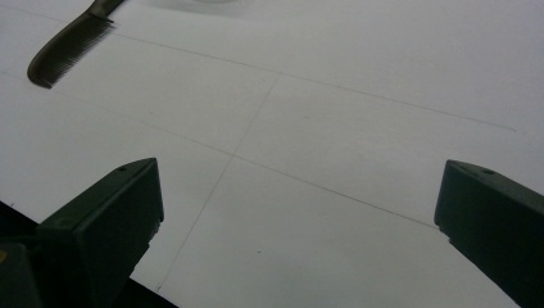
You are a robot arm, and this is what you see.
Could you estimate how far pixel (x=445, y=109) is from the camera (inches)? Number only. 8.6
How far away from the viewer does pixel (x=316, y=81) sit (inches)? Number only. 9.8
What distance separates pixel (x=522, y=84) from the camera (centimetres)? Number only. 22.0
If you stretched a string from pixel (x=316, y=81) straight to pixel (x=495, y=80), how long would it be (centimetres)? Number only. 14.5
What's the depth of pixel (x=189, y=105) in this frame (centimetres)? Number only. 25.5
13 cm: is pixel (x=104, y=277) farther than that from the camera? No.
